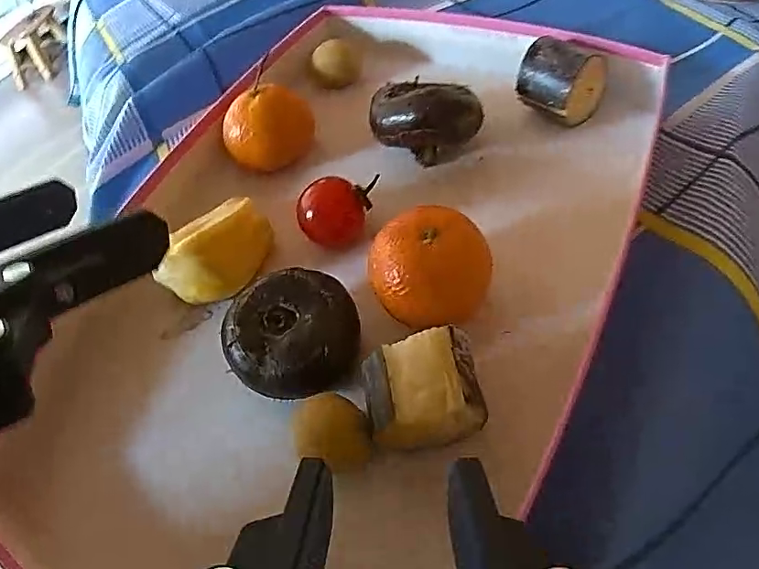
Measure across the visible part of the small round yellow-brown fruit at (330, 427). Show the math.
Actual span ≈ 2.4 cm
Opposite edges: (325, 392), (337, 472)
Apparent span = √((337 - 325)² + (472 - 392)²) = 81 px
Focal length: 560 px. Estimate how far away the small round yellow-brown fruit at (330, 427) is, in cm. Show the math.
Depth = focal length · actual span / apparent span = 560 · 2.4 / 81 = 16.6 cm
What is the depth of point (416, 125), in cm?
20.7
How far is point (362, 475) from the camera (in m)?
0.168
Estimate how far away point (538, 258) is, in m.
0.198
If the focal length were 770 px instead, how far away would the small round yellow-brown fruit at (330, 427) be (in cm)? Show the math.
Depth = focal length · actual span / apparent span = 770 · 2.4 / 81 = 22.8 cm
